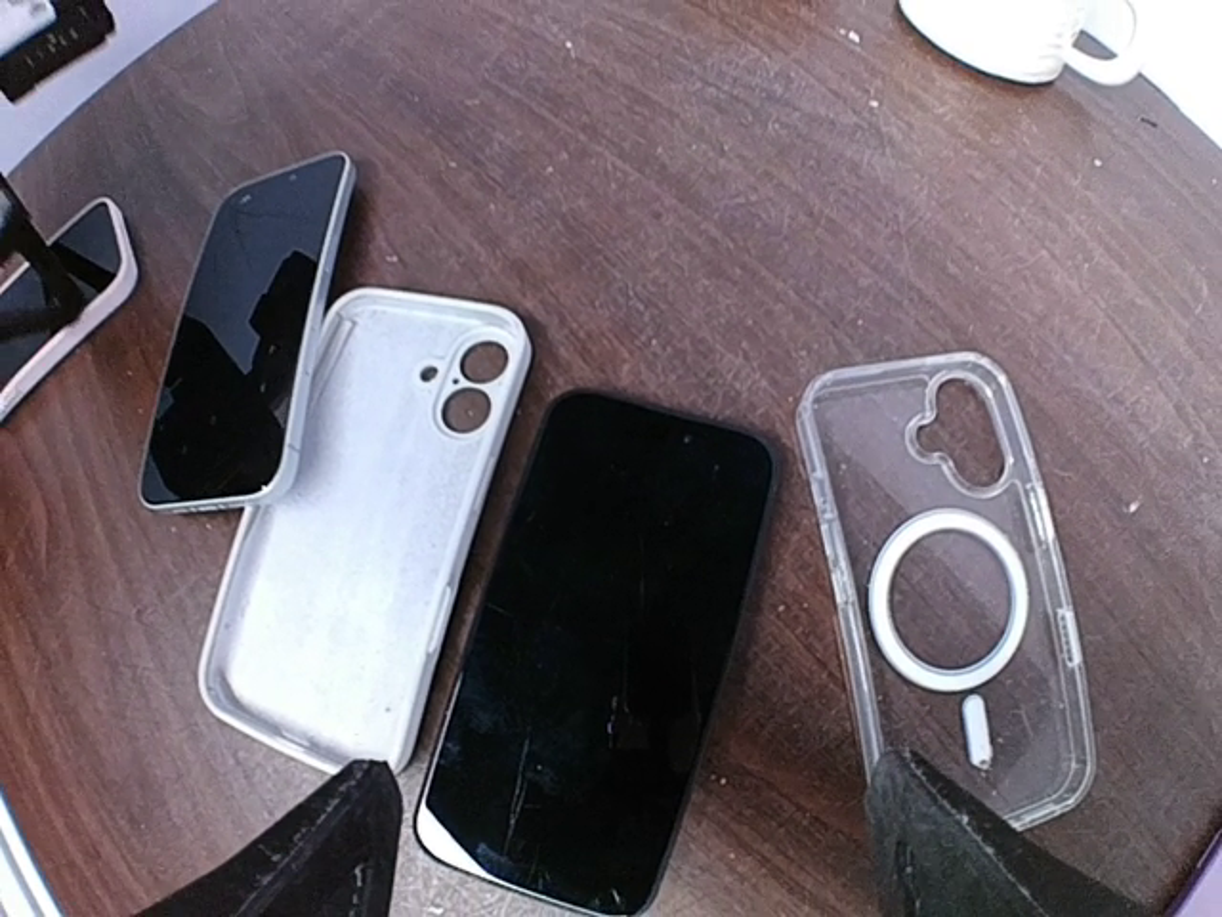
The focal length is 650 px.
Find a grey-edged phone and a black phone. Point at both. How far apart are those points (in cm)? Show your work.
Grey-edged phone: at (235, 386), depth ≈ 19.3 cm
Black phone: at (558, 788), depth ≈ 15.9 cm
Gap in the image plane ≈ 16.0 cm
Depth gap = 19.3 − 15.9 = 3.4 cm
Total distance = √(gap in the image plane² + depth gap²) = √(16.0² + 3.4²) = 16.4 cm
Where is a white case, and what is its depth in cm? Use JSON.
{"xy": [340, 574], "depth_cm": 18.3}
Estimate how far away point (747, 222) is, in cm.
22.4
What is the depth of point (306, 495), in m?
0.192
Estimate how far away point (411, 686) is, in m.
0.168
